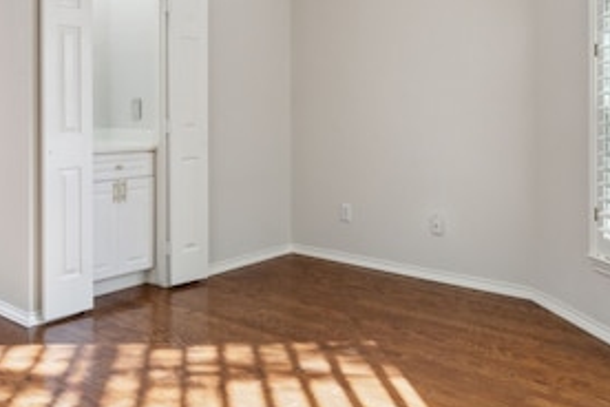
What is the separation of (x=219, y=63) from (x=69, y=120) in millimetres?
1428

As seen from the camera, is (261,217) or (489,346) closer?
(489,346)

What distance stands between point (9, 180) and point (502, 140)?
304 cm

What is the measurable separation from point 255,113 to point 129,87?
1.00 meters

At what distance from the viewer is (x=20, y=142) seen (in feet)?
11.6

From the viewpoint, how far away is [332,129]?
5137 millimetres

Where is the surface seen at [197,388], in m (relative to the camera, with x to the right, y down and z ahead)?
(-0.48, 0.78, 2.96)

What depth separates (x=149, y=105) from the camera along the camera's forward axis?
4866 millimetres

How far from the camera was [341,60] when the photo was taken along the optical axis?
5.01 metres

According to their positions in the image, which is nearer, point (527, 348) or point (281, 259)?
point (527, 348)

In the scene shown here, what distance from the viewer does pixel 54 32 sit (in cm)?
345

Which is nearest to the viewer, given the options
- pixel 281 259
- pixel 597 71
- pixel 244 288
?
pixel 597 71

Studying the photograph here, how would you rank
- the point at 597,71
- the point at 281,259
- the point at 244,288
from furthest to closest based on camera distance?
the point at 281,259
the point at 244,288
the point at 597,71

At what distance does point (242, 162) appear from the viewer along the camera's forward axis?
5.02 m

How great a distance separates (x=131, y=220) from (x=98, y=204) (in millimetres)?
300

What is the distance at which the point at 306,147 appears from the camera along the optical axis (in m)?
5.32

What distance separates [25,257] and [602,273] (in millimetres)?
3062

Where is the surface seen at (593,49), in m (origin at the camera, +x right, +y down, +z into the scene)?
(1.47, -0.81, 3.55)

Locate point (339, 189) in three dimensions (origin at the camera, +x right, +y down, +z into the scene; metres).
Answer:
(0.24, -0.13, 5.18)

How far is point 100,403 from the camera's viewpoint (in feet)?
9.08

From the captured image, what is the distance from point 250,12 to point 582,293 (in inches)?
113

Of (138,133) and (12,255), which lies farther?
(138,133)

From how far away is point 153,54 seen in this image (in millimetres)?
4666
